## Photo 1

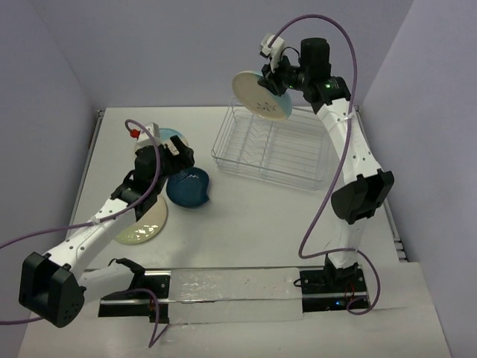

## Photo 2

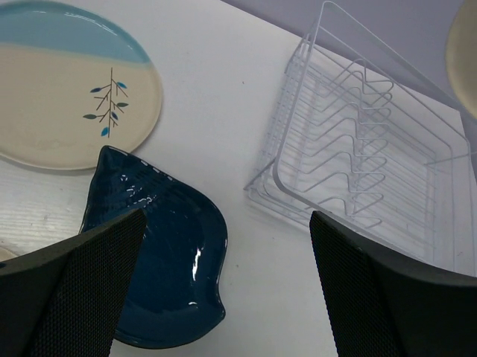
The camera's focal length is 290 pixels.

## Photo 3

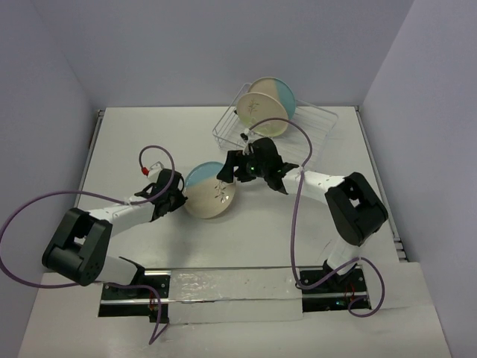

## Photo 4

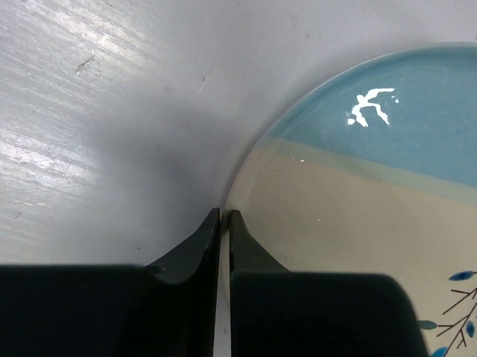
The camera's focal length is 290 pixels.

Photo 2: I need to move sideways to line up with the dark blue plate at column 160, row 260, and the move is 7.4 centimeters to the left.
